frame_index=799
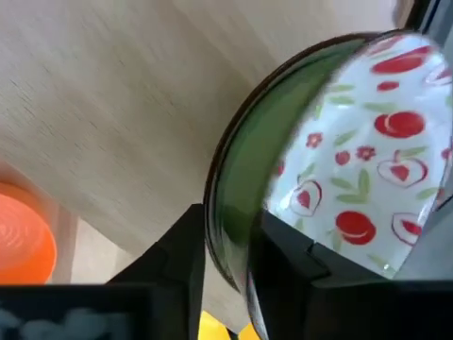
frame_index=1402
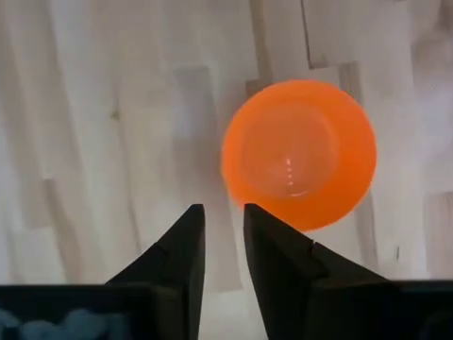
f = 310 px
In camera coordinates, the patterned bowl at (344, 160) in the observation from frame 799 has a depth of 5.7 inches.
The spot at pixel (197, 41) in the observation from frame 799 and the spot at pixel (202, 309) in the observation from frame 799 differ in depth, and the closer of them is the spot at pixel (197, 41) in the observation from frame 799.
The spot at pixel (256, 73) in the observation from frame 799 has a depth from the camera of 6.2 inches.
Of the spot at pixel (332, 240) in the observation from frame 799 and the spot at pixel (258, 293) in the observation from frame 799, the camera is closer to the spot at pixel (258, 293) in the observation from frame 799.
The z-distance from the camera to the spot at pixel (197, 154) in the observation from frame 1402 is 11.2 inches.
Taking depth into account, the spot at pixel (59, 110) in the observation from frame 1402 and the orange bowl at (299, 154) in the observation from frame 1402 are 8.9 inches apart.
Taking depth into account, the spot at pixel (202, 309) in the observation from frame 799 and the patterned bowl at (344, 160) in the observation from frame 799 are 5.2 inches apart.
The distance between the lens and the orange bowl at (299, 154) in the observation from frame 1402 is 11.2 inches.
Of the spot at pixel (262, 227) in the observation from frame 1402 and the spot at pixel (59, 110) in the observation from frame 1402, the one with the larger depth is the spot at pixel (59, 110) in the observation from frame 1402.
